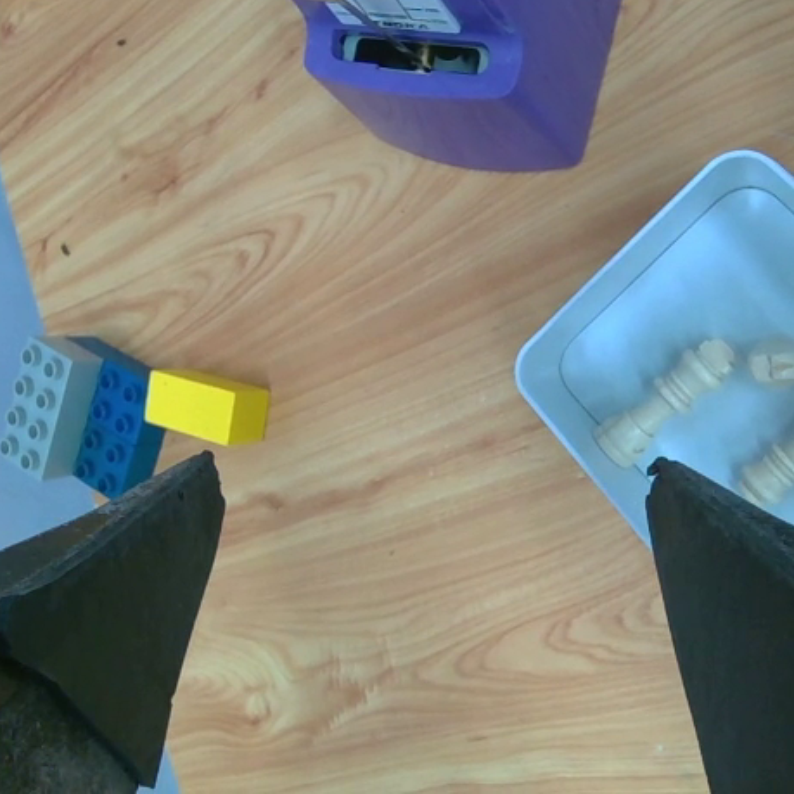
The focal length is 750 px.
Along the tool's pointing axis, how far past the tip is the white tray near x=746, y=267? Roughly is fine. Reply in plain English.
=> 114mm forward.
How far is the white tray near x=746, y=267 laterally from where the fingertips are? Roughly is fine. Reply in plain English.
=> About 107mm to the right, I think.
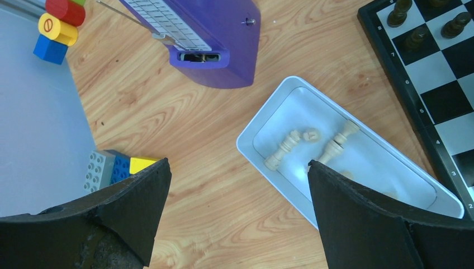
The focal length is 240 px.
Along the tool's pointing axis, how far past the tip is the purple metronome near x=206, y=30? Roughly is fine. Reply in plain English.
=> 136mm forward.
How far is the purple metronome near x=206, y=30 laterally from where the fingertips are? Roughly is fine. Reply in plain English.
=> About 31mm to the left, I think.
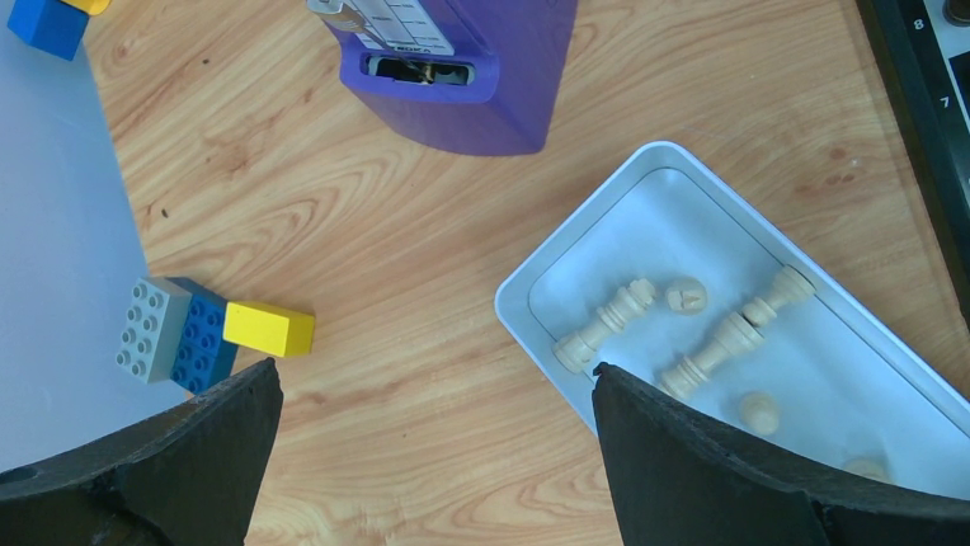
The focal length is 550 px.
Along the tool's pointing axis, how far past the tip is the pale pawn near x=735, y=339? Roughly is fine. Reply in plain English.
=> 58mm forward.
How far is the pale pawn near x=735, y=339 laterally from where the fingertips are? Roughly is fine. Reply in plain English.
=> About 128mm to the right, I think.
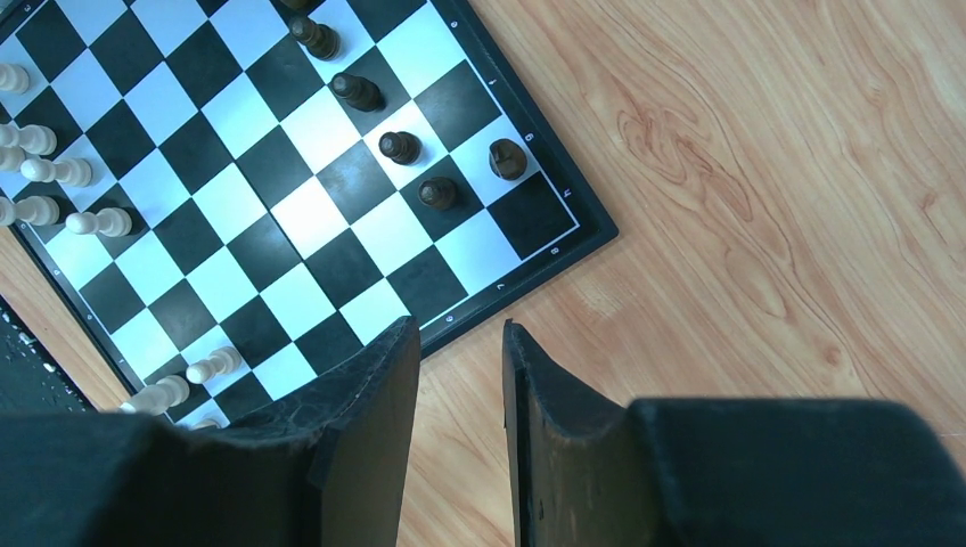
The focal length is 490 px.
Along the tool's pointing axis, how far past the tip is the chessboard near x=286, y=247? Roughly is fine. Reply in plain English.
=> 92mm forward.
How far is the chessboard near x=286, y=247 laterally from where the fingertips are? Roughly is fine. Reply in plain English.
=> About 95mm to the left, I think.
